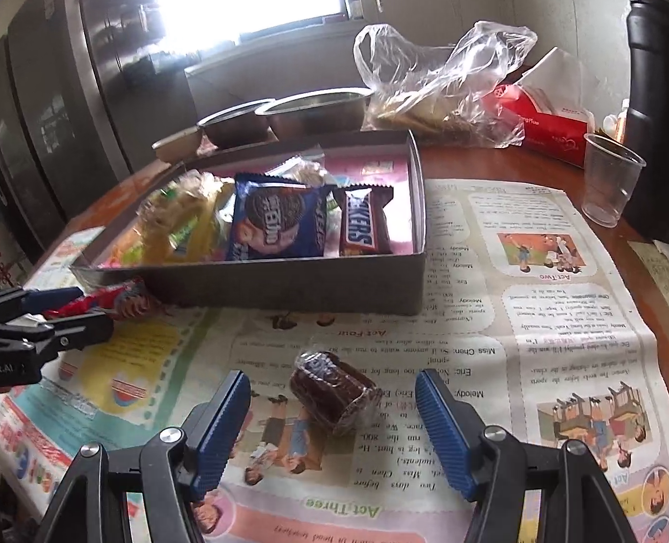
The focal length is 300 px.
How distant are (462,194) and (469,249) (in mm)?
82

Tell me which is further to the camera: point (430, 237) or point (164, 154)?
point (164, 154)

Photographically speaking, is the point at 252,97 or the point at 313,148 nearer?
the point at 313,148

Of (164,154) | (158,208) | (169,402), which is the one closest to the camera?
(169,402)

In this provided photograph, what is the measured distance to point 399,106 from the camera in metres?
0.353

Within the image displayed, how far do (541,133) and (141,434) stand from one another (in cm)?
50.9

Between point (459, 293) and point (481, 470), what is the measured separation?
0.384ft

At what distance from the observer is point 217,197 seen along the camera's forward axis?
218 millimetres

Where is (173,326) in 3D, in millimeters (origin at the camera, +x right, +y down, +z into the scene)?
(-108, 35, 177)

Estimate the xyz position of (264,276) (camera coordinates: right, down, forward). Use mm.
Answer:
(-36, 3, 154)

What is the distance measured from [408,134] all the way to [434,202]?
107 millimetres

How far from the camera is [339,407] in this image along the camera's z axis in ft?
0.331

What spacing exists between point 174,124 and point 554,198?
1.370m

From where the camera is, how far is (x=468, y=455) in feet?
0.206

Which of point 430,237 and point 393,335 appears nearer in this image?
point 393,335

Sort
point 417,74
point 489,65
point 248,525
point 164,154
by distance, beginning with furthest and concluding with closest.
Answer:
point 164,154
point 417,74
point 489,65
point 248,525

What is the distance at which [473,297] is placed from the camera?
0.521ft

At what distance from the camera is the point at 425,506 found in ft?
0.276

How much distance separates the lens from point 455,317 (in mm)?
149

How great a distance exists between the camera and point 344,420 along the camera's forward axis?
101 millimetres

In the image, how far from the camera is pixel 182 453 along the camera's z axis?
63 mm

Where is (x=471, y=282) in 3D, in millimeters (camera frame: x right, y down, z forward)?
(83, 6, 168)

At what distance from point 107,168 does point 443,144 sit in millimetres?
1011
